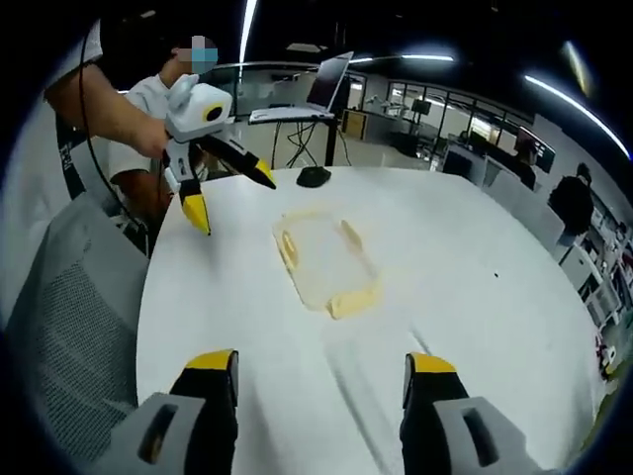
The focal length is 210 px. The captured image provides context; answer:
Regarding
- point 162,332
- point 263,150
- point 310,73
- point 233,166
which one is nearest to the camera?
point 162,332

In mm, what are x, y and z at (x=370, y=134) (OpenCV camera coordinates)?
(1222, -2710, 4122)

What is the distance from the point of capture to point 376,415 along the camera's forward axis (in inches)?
5.78

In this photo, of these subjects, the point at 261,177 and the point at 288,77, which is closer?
the point at 261,177

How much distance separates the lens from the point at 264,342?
197 millimetres

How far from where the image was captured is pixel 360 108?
4.423 m

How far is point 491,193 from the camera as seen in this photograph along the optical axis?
707 millimetres

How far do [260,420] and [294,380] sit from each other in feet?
0.173

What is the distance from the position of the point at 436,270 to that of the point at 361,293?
149 mm

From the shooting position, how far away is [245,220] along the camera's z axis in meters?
0.349

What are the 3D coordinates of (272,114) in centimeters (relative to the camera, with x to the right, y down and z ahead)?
(-14.8, -45.9, 57.2)

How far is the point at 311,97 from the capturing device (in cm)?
67.2

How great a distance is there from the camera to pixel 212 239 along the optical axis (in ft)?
1.000

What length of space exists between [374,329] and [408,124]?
17.146 feet

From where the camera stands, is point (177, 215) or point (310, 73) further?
point (310, 73)

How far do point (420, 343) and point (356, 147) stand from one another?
162.95 inches

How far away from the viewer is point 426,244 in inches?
13.70
